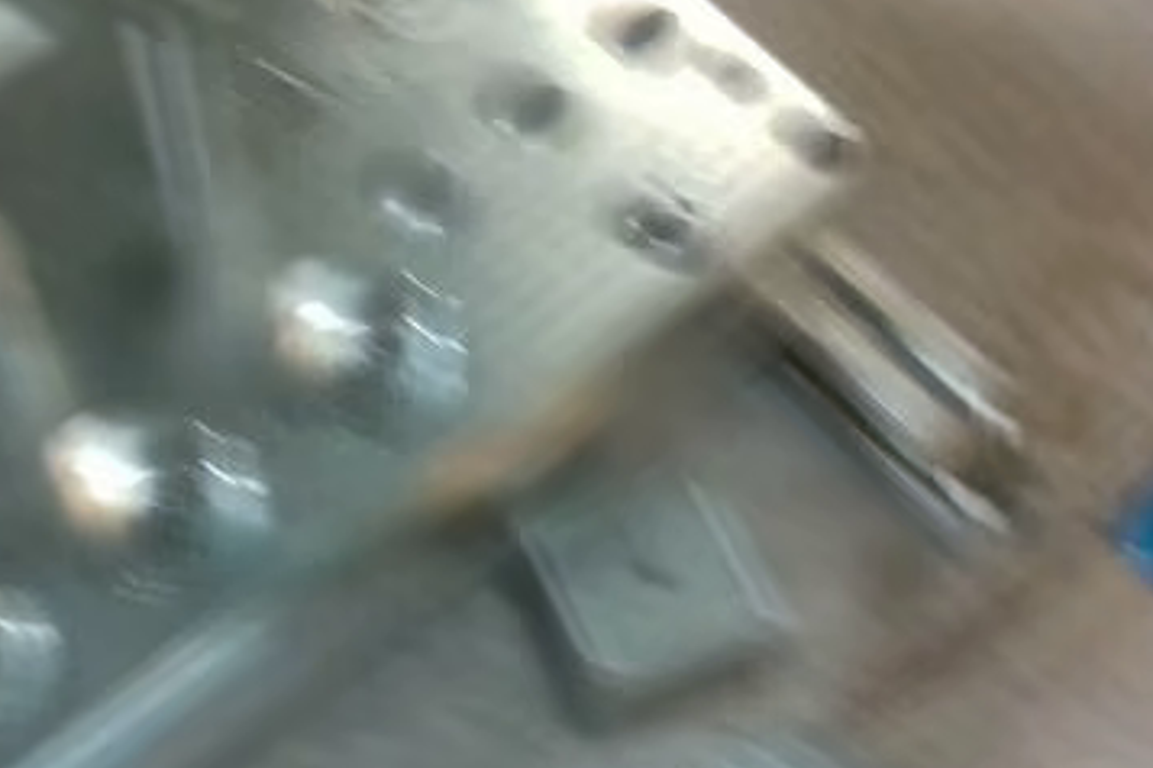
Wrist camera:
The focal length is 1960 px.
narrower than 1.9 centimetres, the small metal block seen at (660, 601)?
no
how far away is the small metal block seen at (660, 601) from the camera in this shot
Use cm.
39.0
